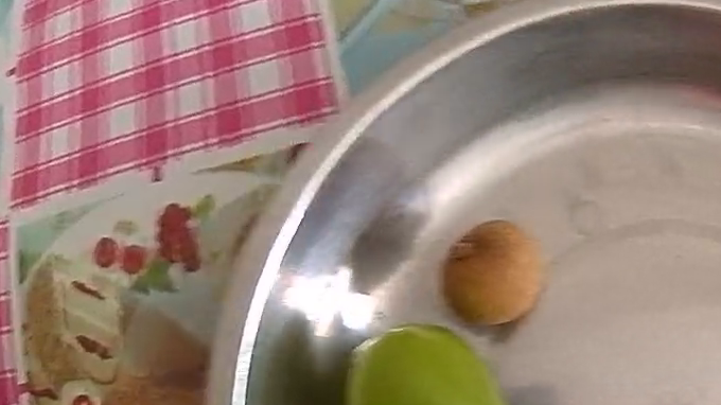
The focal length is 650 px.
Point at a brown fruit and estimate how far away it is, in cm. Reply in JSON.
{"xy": [490, 278], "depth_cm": 15.8}
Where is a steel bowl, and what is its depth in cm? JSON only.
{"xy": [673, 135], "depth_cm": 18.2}
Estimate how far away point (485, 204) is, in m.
0.184
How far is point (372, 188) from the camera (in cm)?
17.0
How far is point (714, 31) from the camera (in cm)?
16.3
